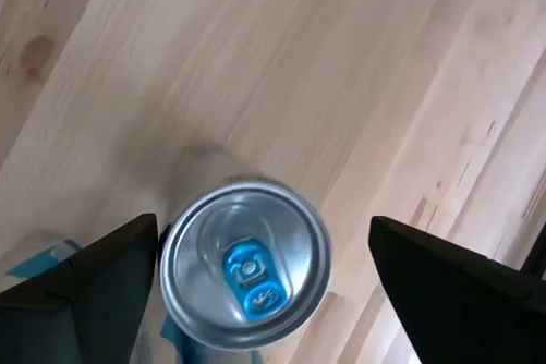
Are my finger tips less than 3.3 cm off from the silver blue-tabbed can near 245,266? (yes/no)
Yes.
